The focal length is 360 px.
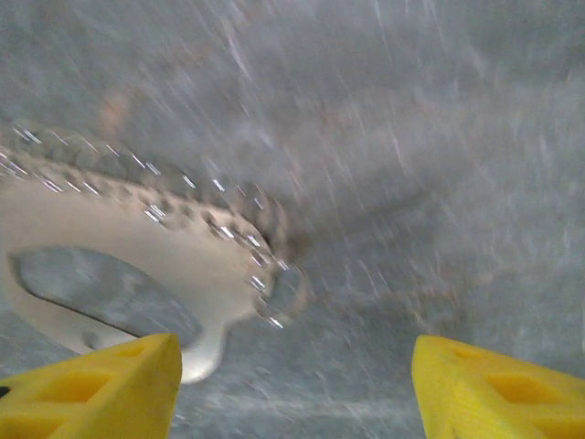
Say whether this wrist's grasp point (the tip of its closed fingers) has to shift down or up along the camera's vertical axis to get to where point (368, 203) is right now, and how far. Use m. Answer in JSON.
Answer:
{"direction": "up", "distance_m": 0.040}

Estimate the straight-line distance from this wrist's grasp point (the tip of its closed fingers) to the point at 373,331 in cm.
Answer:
4.6

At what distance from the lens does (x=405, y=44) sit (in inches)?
4.76

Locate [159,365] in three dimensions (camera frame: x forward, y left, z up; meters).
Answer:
(0.081, 0.031, -0.034)

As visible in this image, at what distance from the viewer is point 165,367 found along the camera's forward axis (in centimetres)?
8.4

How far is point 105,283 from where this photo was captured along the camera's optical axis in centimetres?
15.8

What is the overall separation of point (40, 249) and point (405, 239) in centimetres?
16.4

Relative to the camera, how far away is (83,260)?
160mm

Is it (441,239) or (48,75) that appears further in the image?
(48,75)

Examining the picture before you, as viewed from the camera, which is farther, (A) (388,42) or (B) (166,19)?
(B) (166,19)

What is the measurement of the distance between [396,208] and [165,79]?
4.12 inches

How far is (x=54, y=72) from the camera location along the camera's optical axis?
0.520 ft

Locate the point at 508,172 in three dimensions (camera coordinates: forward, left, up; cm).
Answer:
(11.5, -6.9, 1.4)

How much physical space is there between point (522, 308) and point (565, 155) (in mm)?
51

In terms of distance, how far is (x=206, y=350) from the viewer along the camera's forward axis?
14.7cm

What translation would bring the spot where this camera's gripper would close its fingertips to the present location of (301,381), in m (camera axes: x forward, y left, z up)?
(0.044, -0.002, -0.029)

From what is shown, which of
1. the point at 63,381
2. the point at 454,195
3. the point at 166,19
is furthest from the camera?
the point at 166,19

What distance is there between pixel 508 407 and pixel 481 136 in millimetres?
86

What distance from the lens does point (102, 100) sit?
15.3 centimetres

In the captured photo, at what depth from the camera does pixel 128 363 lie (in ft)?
0.241

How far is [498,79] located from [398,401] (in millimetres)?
116

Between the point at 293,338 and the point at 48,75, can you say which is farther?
the point at 48,75

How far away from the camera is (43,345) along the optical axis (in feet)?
0.556

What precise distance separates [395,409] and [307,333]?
0.136ft

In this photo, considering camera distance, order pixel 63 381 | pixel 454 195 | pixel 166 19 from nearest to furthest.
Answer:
pixel 63 381
pixel 454 195
pixel 166 19

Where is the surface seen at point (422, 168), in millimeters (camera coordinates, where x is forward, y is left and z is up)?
(122, -43, 16)

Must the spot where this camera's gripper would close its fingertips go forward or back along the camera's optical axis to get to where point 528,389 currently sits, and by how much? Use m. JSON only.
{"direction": "back", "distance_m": 0.024}
